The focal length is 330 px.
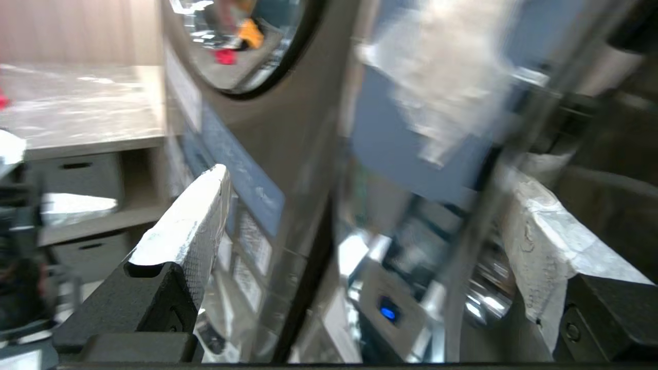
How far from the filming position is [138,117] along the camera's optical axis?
106.3cm

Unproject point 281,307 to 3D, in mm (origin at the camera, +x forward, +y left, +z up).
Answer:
(635, 90, -232)

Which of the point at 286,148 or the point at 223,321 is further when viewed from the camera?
the point at 223,321

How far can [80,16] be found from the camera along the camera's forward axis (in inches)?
45.21

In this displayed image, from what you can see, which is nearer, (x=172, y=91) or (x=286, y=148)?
(x=286, y=148)

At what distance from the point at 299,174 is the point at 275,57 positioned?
14.6 centimetres

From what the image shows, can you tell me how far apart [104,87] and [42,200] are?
93.7 cm

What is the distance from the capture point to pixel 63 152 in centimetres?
94.0

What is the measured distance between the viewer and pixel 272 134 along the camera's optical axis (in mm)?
454

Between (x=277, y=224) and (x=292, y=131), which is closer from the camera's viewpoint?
(x=292, y=131)

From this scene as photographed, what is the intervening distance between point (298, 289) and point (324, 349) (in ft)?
0.443

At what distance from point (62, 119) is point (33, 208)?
809 mm

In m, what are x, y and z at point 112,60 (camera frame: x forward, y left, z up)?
(1.268, 0.821, 0.472)

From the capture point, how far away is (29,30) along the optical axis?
1110 mm

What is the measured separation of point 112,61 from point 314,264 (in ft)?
4.059

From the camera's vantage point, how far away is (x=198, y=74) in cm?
59.1

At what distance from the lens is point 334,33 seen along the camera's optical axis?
0.336 metres

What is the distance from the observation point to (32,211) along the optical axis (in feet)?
1.235

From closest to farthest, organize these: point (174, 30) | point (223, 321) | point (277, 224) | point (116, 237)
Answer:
point (277, 224)
point (174, 30)
point (223, 321)
point (116, 237)

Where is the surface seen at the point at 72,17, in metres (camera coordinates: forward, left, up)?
(1.140, 0.874, 0.570)

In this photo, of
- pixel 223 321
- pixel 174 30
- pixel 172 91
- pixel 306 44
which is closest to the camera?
pixel 306 44

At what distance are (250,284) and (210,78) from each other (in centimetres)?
40.5

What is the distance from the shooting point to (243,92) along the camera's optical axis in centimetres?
47.9
